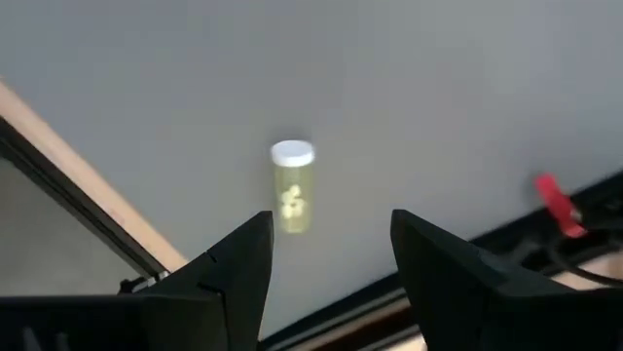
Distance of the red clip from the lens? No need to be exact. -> Around 236 millimetres.
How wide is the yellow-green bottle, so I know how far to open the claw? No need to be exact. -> Close to 26 millimetres.
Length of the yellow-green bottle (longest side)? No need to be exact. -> Roughly 67 millimetres at its longest.
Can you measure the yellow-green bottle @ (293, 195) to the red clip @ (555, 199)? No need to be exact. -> Close to 197 millimetres.
